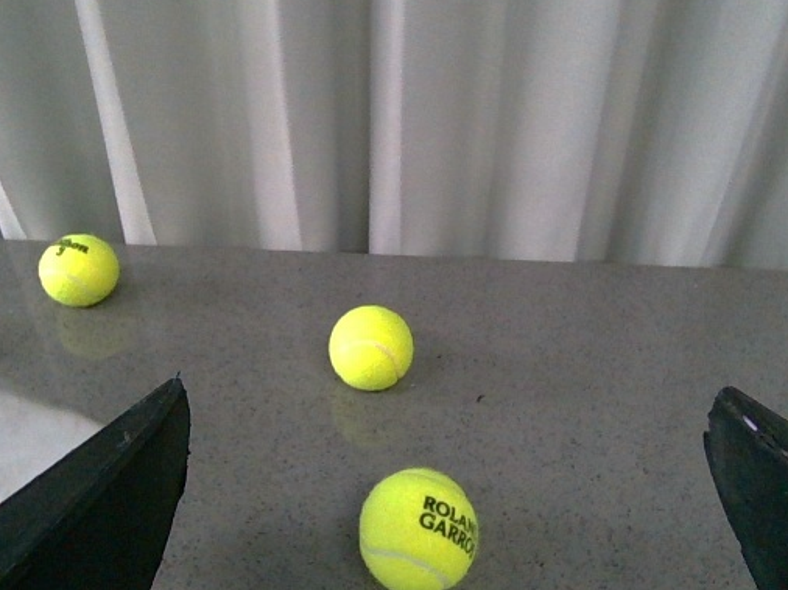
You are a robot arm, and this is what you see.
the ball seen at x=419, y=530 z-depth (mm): 333
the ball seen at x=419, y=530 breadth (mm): 67
